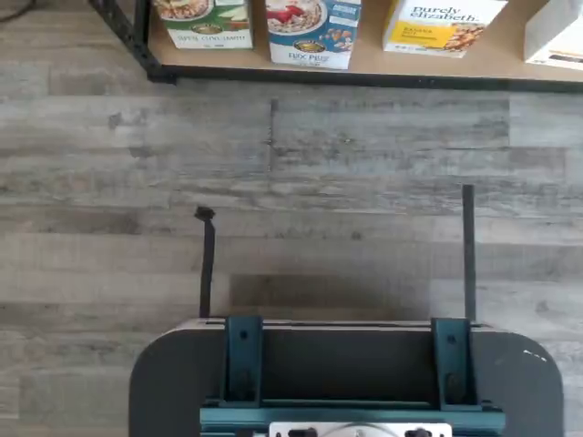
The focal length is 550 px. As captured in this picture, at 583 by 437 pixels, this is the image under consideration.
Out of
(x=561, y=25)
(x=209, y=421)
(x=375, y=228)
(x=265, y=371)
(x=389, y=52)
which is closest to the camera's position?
(x=209, y=421)

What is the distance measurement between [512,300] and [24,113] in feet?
3.035

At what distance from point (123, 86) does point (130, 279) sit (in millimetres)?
343

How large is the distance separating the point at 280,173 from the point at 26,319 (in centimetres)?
51.4

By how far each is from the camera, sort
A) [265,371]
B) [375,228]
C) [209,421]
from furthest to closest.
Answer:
1. [375,228]
2. [265,371]
3. [209,421]

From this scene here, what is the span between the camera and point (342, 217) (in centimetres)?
97.0

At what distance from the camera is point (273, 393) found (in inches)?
25.20

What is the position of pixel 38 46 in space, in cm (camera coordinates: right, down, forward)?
(-46.8, -32.6, 99.3)

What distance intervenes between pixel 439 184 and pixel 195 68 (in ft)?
1.522

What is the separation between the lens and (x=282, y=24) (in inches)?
30.29

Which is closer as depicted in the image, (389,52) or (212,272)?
(389,52)

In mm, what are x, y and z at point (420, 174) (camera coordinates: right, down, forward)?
(214, -96, 972)

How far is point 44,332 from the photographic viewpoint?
3.188 feet

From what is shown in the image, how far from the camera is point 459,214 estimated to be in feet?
3.175

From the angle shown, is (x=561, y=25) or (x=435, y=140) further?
(x=435, y=140)

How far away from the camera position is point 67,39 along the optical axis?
0.993 m

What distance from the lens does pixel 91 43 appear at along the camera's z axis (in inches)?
39.08

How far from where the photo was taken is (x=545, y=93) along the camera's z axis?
97.6cm

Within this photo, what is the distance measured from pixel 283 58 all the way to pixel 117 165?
35.5 centimetres

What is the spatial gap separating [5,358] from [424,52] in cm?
88.3

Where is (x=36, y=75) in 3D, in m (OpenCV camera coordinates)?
(-0.470, -0.275, 0.991)

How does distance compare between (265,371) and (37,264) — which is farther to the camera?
(37,264)

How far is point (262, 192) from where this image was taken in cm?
97.5
